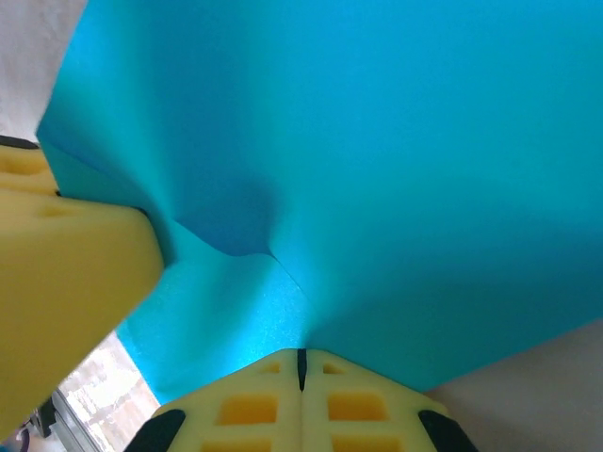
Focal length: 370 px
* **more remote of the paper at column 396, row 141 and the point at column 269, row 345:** the point at column 269, row 345
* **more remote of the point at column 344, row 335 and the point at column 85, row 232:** the point at column 344, row 335
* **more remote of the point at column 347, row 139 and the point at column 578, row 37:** the point at column 347, row 139
